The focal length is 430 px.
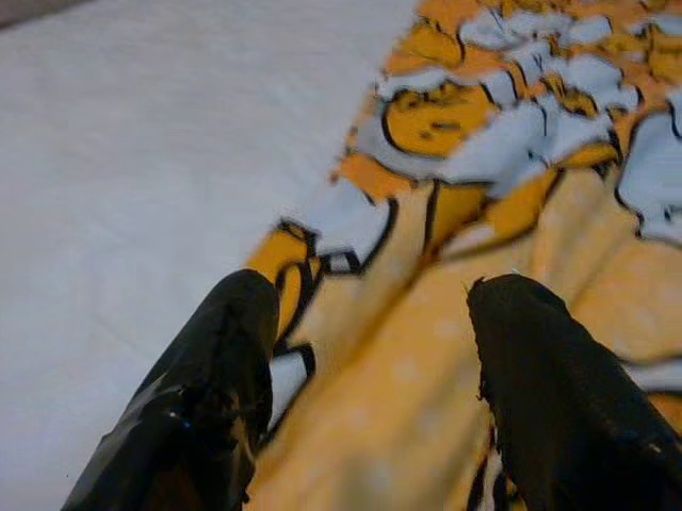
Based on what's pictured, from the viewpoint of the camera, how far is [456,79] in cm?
45.6

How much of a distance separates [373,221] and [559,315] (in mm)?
180

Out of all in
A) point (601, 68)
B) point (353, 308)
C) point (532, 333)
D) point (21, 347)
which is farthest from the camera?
point (601, 68)

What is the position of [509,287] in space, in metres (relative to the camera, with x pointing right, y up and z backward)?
(0.037, -0.007, -0.093)

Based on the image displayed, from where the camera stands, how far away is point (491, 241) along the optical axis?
9.41 inches

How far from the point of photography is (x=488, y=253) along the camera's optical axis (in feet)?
0.764

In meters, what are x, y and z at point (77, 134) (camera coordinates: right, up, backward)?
(-0.281, 0.128, -0.464)

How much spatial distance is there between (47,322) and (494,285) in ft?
0.952

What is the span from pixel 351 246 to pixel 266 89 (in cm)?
35.4

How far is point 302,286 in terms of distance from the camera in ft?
0.723

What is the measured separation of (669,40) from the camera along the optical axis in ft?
1.736

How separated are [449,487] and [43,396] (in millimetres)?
222

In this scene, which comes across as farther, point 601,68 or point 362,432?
point 601,68

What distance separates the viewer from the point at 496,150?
305 millimetres

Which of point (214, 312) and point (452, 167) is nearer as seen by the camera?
point (214, 312)

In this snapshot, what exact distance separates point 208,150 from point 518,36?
1.426 ft

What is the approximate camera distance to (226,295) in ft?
0.290

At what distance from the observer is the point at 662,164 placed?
0.320 meters

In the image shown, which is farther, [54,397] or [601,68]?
[601,68]

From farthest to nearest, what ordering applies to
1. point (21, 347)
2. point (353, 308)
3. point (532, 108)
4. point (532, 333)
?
1. point (532, 108)
2. point (21, 347)
3. point (353, 308)
4. point (532, 333)

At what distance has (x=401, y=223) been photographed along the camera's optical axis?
0.814ft

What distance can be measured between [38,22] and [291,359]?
3.130 ft

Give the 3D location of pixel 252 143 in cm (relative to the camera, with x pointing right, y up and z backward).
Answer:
(-8.6, 10.9, -42.7)
